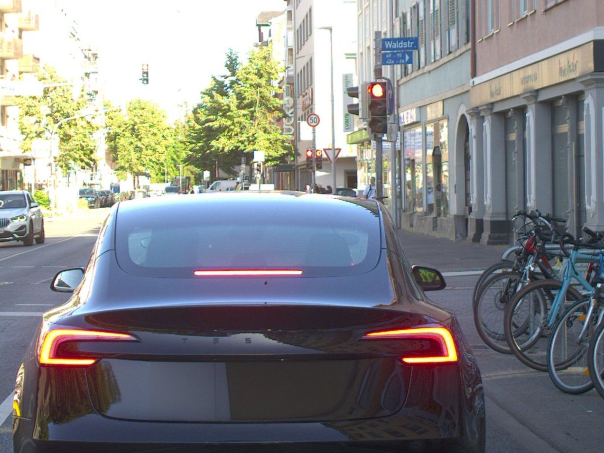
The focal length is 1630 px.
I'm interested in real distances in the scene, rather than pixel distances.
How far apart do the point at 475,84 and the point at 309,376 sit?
36624 mm

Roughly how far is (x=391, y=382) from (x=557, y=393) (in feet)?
19.8

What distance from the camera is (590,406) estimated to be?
10.9 metres

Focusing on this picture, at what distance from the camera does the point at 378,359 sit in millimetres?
5740

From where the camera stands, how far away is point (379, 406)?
5740 millimetres

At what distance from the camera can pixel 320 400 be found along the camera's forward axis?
5754 mm

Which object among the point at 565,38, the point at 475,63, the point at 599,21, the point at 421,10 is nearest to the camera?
the point at 599,21

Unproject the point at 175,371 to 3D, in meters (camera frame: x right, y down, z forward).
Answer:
(-0.45, 0.52, 5.84)

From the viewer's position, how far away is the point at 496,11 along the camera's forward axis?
39034mm

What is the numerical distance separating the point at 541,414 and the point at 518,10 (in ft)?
85.8

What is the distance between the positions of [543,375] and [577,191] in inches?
803

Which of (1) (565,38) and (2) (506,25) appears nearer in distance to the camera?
(1) (565,38)

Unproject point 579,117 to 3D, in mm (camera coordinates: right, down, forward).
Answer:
(5496, -2140, 32444)

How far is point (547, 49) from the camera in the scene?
108ft

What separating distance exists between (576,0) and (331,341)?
81.6ft

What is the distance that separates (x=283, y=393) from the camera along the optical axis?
5.77 m

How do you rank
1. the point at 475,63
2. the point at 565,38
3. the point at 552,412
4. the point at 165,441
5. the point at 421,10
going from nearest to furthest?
the point at 165,441
the point at 552,412
the point at 565,38
the point at 475,63
the point at 421,10

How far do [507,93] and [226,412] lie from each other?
104 feet

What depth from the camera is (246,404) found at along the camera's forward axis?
5.77 meters

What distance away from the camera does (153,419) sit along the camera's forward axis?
18.8 feet

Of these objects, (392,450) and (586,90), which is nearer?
(392,450)

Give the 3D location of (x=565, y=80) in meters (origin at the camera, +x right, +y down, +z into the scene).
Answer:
(4.95, -2.73, 30.71)

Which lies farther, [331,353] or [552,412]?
[552,412]
